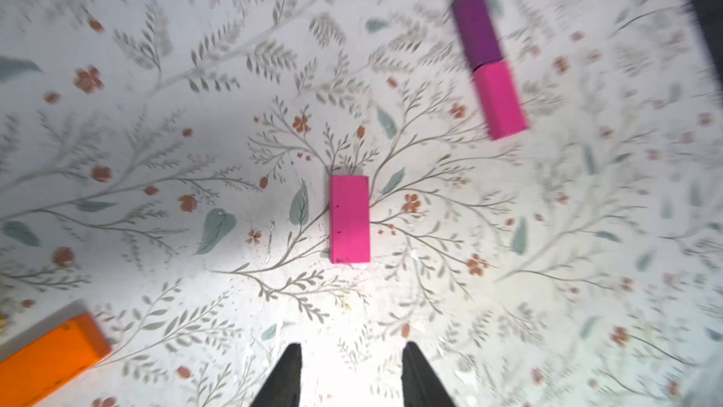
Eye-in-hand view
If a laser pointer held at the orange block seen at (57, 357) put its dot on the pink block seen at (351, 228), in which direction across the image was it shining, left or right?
right

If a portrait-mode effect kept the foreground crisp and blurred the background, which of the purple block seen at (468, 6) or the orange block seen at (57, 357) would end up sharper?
the orange block

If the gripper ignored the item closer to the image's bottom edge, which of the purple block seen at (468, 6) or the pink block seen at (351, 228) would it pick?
the purple block

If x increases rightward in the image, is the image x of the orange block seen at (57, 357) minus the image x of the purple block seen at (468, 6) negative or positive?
negative

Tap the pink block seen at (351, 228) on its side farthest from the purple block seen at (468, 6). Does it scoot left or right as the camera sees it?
right

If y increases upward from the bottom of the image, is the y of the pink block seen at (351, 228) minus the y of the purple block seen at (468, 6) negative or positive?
negative

